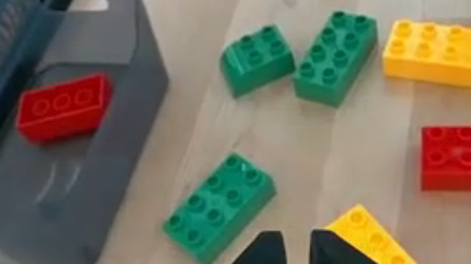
**Question:** If a cloth were dragged sideways across the view toward the right, which would be the final one it met, the small yellow block at pixel (356, 226) or the green block at pixel (216, 212)?
**Answer:** the small yellow block

**Question:** From the viewpoint of someone facing the lens, which side is the small yellow block at pixel (356, 226) on when compared to the green block at pixel (216, 212), left or right?
**Answer:** left

**Question:** If this photo were printed and then turned round through a full circle, which side would the gray bin at pixel (6, 203) be on, left or right?
**Answer:** left

